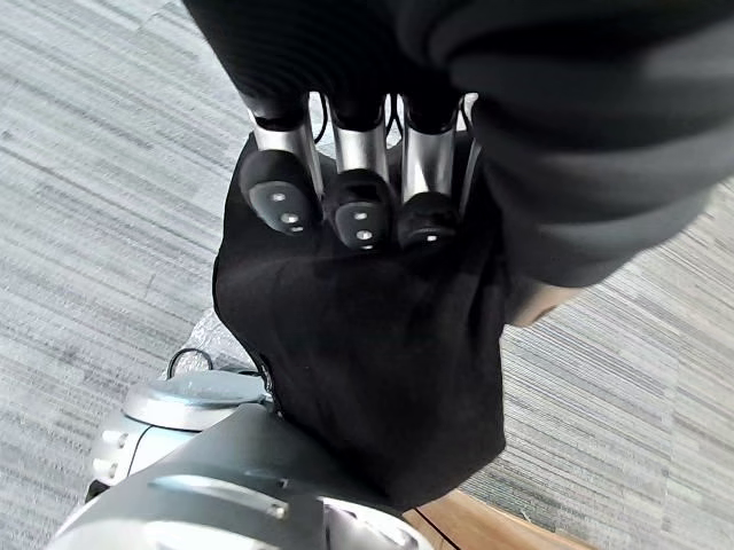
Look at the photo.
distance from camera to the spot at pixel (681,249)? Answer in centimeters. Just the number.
85.2
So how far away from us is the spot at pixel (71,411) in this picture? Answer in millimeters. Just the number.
496
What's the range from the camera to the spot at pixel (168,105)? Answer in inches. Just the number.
23.5
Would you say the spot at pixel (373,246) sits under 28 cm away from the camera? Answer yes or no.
yes
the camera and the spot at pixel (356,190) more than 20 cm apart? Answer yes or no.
no
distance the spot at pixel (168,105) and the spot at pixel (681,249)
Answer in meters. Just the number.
1.158
